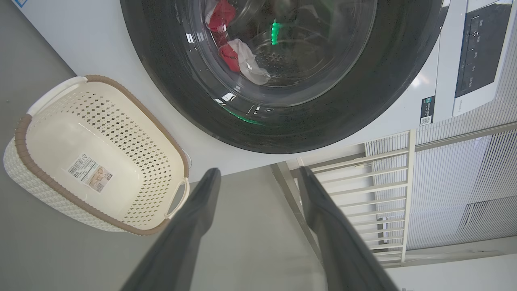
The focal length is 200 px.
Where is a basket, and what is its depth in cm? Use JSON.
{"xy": [94, 157], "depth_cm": 42.5}
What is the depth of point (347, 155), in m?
1.57
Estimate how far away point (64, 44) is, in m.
0.38
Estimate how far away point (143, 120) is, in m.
0.44
